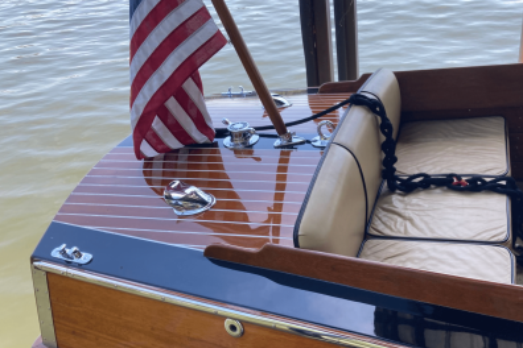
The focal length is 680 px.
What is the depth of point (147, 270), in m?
2.167
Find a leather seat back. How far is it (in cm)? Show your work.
Pixel: (349, 175)
Endpoints: (320, 251), (388, 71)
Apparent size = √((388 - 320)² + (251 - 71)²) = 192 px
Real size ≈ 65.9 cm
Depth = focal length × real size / apparent size = 680 × 65.9 / 192 = 233.4 cm
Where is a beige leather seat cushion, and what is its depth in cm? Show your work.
Pixel: (444, 257)
Endpoints: (362, 248), (513, 266)
Apparent size = √((513 - 362)² + (266 - 248)²) = 152 px
Real size ≈ 51.9 cm
Depth = focal length × real size / apparent size = 680 × 51.9 / 152 = 232.2 cm
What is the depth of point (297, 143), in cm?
279.5
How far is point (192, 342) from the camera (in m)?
2.120
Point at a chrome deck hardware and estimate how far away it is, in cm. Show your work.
Pixel: (188, 198)
Endpoints: (163, 193), (213, 204)
Apparent size = √((213 - 163)² + (204 - 193)²) = 51 px
Real size ≈ 18.2 cm
Depth = focal length × real size / apparent size = 680 × 18.2 / 51 = 242.7 cm
